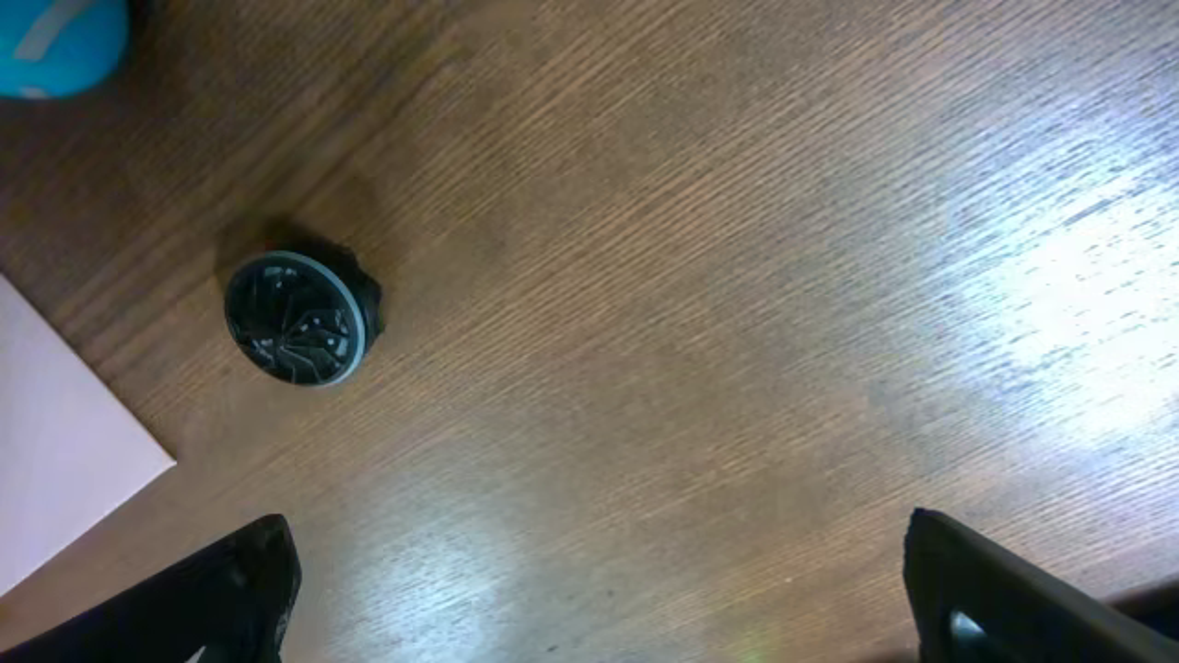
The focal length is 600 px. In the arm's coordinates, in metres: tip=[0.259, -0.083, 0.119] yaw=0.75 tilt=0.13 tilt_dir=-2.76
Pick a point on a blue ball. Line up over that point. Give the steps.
Blue ball: at (63, 35)
Spot straight below the gripper: (631, 292)
Offset right in the picture ~ -0.161 m
Offset up in the picture ~ 0.081 m
Picture right, in the arm's axes = (cos(yaw), sin(yaw)) = (cos(0.75), sin(0.75)) = (0.732, 0.682)
Picture up, in the arm's axes = (-sin(yaw), cos(yaw)) = (-0.682, 0.732)
Move = offset right * picture right + offset up * picture up = -0.161 * (0.732, 0.682) + 0.081 * (-0.682, 0.732) = (-0.173, -0.051) m
New position = tip + move = (0.259, -0.083) + (-0.173, -0.051) = (0.086, -0.134) m
Distance to move = sqrt((-0.173)**2 + (-0.051)**2) = 0.180 m
Lined up before moving (within 0.02 m)? 0.180 >= 0.02, so no
